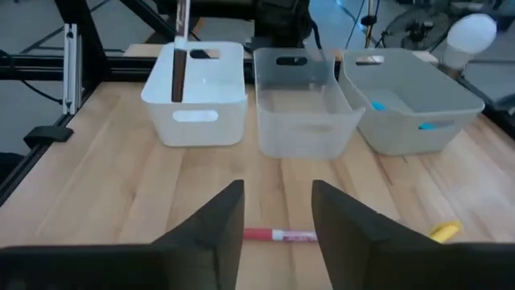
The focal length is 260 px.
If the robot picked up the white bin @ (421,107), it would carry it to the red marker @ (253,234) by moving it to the left in the frame.
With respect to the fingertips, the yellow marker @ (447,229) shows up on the right side of the frame.
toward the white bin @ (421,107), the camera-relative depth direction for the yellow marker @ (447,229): farther
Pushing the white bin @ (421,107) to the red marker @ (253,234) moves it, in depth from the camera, closer
